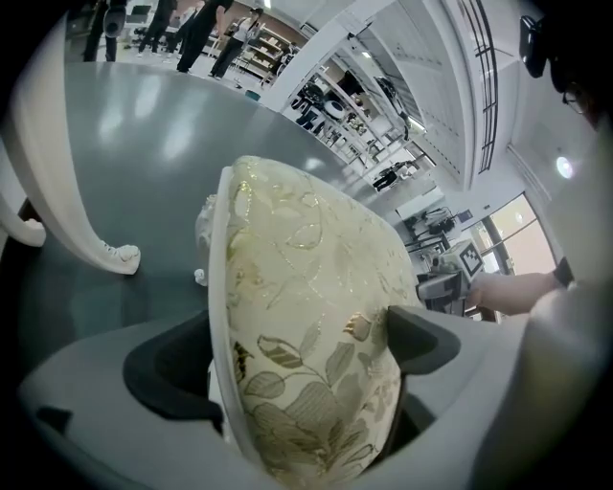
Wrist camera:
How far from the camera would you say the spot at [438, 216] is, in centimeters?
391.0 cm
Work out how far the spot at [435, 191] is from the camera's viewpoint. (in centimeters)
394.7 cm
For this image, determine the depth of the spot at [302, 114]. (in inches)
59.5 in
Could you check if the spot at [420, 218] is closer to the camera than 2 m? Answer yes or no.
no
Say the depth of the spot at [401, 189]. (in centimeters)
423.0 cm
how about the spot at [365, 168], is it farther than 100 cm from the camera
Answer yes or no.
yes
